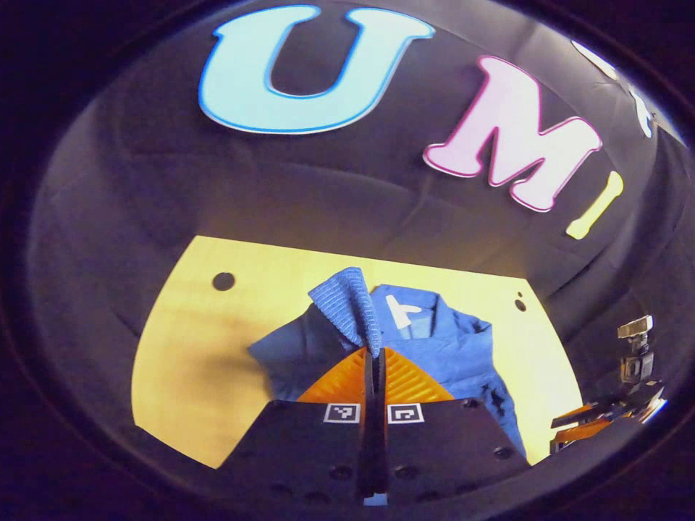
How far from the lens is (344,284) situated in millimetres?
167

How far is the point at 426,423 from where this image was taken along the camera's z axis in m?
0.056

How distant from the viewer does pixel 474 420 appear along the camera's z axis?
0.052m

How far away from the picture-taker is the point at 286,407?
0.071 meters

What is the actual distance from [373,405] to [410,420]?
0.024 m

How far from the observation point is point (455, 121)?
0.789ft

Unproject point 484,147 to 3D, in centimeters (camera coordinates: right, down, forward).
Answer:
(20.2, -19.9, 26.9)

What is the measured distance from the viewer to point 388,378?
0.100 m

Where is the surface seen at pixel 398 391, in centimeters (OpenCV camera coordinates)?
(2.1, 6.7, 8.7)

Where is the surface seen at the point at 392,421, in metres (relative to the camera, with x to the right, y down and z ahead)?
(0.014, 0.063, 0.061)

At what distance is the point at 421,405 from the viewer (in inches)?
2.65

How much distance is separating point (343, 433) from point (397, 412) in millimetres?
22

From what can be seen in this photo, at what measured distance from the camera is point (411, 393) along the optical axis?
0.084 meters

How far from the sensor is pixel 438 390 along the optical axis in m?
0.083
